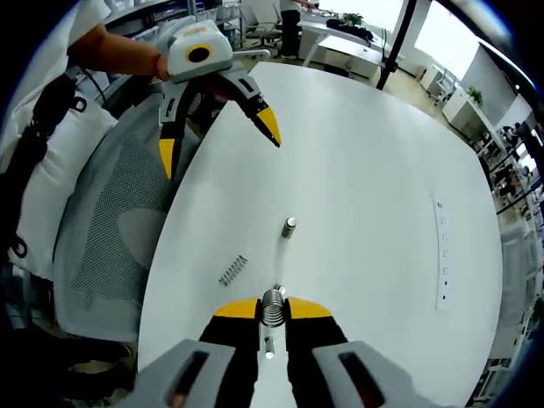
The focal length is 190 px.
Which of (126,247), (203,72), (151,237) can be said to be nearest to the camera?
(203,72)

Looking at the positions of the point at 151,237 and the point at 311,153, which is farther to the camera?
the point at 311,153

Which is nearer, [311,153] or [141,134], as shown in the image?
[141,134]

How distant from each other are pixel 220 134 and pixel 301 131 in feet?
0.584

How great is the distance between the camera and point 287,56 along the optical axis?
217.7 centimetres

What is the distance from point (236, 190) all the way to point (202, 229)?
0.089 meters

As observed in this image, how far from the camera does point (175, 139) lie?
183 millimetres

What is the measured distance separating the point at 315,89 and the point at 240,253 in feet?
1.652

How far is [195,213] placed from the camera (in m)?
0.297

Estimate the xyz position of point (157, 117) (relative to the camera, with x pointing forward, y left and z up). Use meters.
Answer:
(0.272, 0.215, 0.166)

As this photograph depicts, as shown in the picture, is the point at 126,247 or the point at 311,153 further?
the point at 311,153

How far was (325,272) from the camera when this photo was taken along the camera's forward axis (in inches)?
10.43

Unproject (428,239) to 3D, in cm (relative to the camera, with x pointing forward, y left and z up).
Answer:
(29.1, -34.2, -7.4)

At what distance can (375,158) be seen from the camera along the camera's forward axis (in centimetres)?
37.0

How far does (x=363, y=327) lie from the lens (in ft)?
0.736

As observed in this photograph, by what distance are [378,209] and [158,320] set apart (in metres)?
0.444

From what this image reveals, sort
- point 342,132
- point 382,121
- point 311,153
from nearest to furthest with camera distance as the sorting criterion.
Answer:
point 311,153 → point 342,132 → point 382,121

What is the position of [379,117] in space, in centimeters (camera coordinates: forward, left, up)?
(44.7, -32.2, 26.7)

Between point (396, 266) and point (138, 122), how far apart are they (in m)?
0.537

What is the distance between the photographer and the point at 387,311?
9.21 inches

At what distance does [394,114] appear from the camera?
0.469 m

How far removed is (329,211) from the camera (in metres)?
0.310

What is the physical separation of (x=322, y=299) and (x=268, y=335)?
3.90 inches
